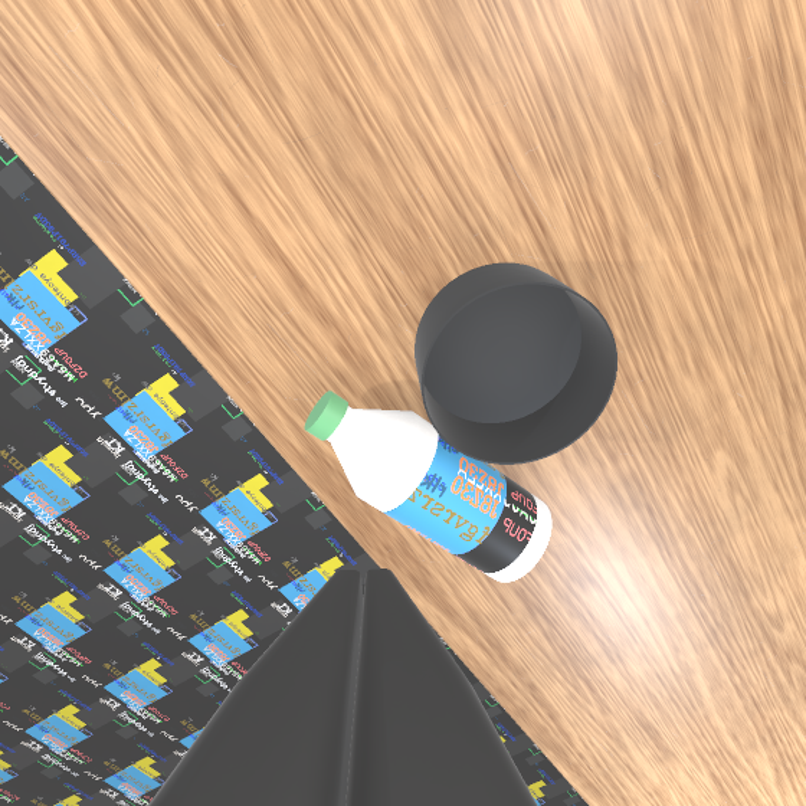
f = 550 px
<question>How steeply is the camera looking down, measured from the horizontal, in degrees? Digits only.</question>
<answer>64</answer>
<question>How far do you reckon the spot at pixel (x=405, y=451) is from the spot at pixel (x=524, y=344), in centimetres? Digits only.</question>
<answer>11.2</answer>
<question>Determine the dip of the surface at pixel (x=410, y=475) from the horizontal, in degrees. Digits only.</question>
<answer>19</answer>
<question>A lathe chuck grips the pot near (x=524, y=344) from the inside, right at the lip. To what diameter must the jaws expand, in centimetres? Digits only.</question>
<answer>11.5</answer>
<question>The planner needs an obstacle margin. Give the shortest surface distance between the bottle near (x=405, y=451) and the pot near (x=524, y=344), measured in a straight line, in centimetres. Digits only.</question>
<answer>0.5</answer>
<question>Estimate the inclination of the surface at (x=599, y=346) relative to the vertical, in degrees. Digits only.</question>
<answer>1</answer>
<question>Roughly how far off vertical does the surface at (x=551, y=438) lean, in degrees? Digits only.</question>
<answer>1</answer>
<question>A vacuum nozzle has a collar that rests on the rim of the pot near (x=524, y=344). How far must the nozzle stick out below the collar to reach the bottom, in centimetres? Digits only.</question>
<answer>5.2</answer>
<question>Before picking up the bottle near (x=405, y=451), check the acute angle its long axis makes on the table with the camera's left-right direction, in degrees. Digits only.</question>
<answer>39</answer>
